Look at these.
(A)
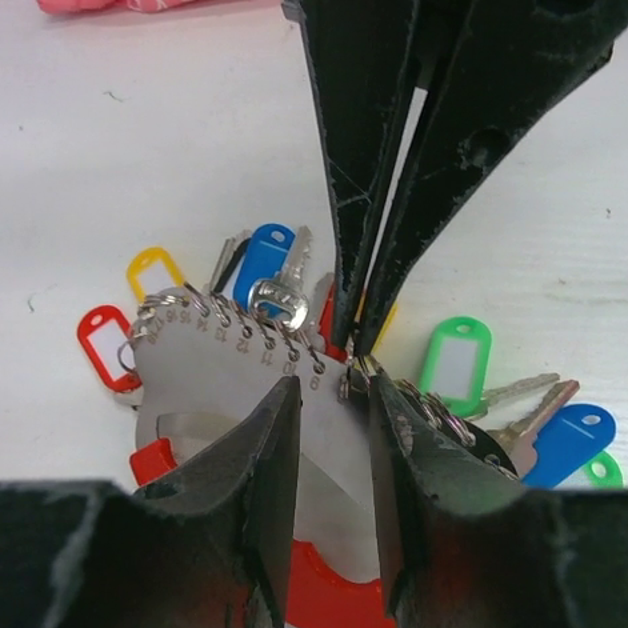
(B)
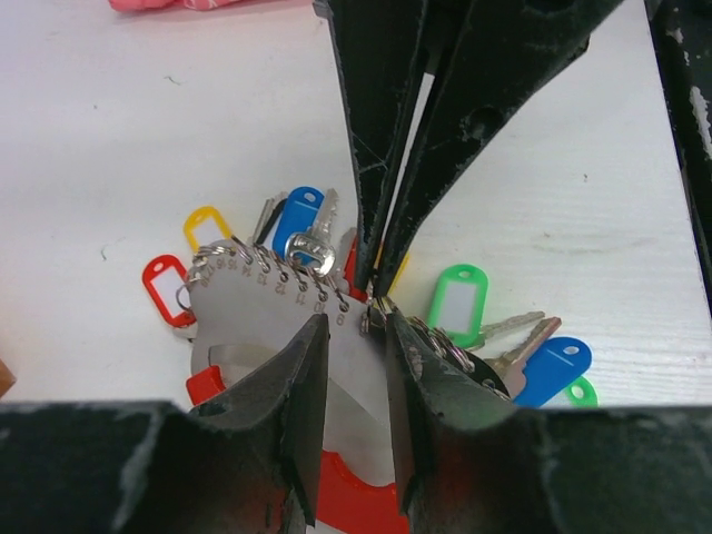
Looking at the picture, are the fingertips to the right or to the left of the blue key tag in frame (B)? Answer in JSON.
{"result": "left"}
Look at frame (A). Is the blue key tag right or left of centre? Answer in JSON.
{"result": "right"}
